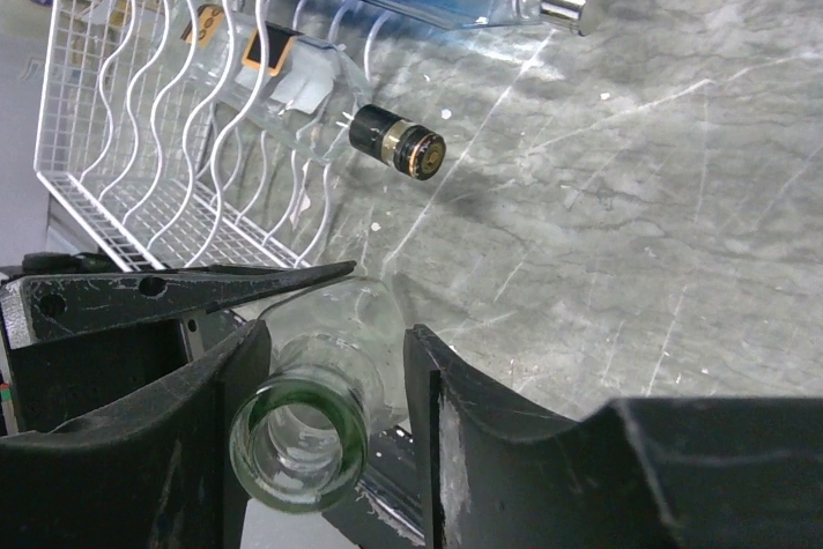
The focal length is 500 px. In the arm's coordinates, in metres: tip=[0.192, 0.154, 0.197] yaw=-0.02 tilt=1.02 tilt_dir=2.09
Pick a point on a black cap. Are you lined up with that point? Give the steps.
Black cap: at (417, 147)
Going straight down, the gripper lands at: (555, 287)
Gap right in the picture ≈ -0.056 m
Gap up in the picture ≈ 0.079 m
Picture right, in the arm's axes = (cos(yaw), sin(yaw)) = (cos(-0.02), sin(-0.02)) = (1.000, -0.020)
Picture up, in the arm's axes = (-sin(yaw), cos(yaw)) = (0.020, 1.000)
Move = gap right × picture right + gap up × picture up = -0.056 × (1.000, -0.020) + 0.079 × (0.020, 1.000) = (-0.054, 0.080) m
Goal = tip + move = (0.192, 0.154) + (-0.054, 0.080) = (0.138, 0.234) m
Length of the move = √((-0.054)² + 0.080²) = 0.097 m
Lined up (within 0.02 m)? 0.097 ≥ 0.02, so no
